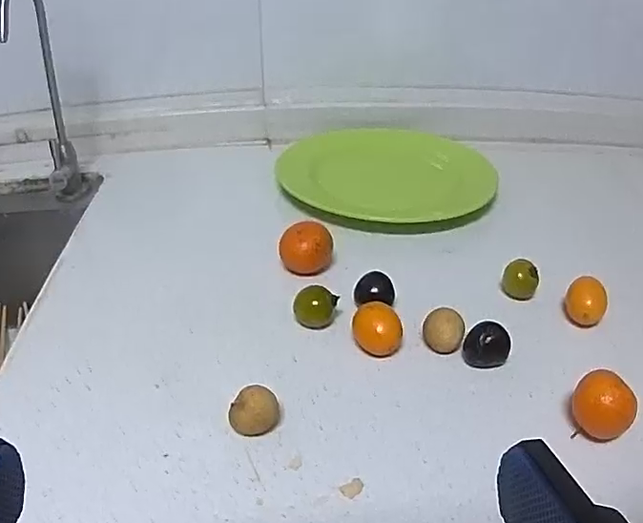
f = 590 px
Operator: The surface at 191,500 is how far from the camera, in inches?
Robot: 10.6 inches
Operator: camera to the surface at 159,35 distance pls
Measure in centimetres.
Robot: 61.0 centimetres
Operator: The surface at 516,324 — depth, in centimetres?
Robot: 39.1 centimetres
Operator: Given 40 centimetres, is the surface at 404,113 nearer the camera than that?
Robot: No
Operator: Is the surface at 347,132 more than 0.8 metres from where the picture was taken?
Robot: No
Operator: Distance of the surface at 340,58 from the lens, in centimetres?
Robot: 64.2 centimetres
